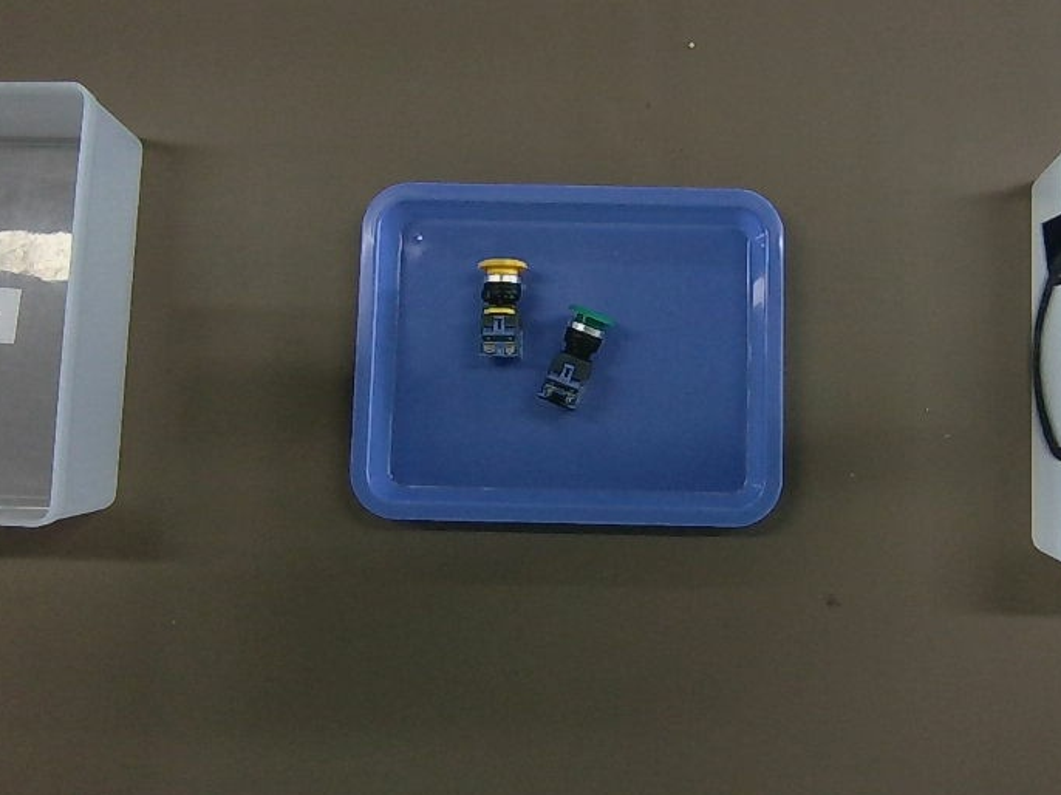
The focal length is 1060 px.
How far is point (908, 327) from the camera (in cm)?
85.2
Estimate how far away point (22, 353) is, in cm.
35.8
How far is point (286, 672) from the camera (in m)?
0.829
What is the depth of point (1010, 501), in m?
0.842
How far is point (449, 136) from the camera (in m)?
0.878
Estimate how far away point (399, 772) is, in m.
0.818
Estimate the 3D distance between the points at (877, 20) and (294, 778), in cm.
76.5
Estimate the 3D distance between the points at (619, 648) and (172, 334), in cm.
43.6
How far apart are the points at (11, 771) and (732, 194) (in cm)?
71.4
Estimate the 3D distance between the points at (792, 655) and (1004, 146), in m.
0.449
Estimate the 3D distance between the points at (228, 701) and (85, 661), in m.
0.114
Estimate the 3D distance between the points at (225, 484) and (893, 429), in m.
0.535
